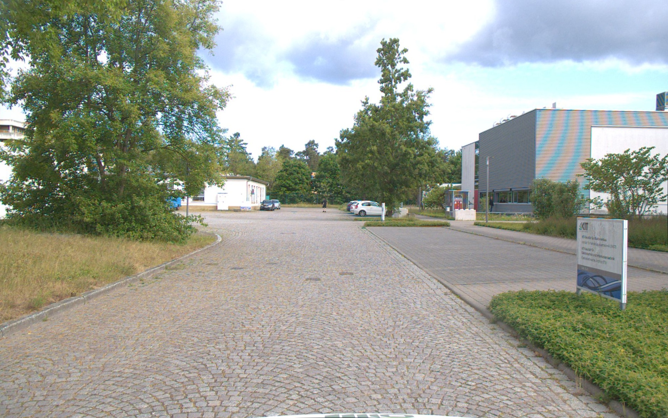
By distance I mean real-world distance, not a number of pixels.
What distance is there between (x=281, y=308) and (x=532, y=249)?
1187 centimetres

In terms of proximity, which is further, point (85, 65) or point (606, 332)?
point (85, 65)

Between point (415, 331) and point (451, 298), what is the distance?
292 centimetres

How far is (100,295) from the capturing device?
9117 mm

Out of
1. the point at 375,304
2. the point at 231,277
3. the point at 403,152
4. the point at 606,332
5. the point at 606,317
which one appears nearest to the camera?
the point at 606,332

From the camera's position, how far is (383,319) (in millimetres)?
7726

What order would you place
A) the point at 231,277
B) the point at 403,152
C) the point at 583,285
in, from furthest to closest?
the point at 403,152
the point at 231,277
the point at 583,285

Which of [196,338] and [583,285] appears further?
[583,285]

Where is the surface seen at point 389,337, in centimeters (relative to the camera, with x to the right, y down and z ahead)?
(59, 148, 661)

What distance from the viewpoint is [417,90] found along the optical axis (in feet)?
145

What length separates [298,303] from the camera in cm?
876

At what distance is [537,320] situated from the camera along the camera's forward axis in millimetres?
6714

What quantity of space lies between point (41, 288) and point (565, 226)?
2056 centimetres

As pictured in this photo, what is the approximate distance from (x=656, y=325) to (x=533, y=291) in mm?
3236

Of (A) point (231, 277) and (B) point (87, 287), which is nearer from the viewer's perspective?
(B) point (87, 287)

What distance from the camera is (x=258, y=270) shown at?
12.8 metres

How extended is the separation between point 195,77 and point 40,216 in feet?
19.7

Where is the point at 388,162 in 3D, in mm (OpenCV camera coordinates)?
(3844, -3247, 43941)

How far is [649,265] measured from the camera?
502 inches

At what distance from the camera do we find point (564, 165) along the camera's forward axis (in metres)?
46.0

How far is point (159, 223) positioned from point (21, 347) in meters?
9.93

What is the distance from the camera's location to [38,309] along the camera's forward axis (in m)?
7.38

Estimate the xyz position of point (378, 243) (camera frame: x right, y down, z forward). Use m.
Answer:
(1.49, 1.39, 21.70)
